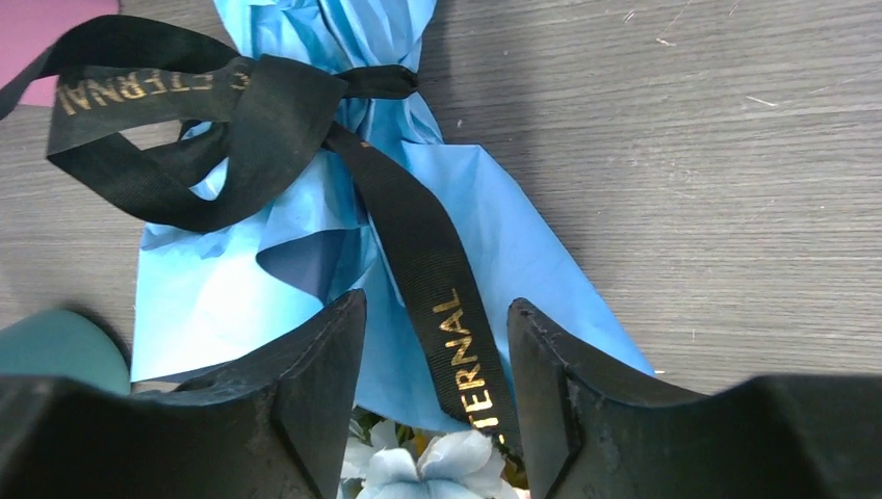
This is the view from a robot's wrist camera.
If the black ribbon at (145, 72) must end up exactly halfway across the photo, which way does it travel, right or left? right
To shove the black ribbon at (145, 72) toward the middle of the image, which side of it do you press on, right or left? left
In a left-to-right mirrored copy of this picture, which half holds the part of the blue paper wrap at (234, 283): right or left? right
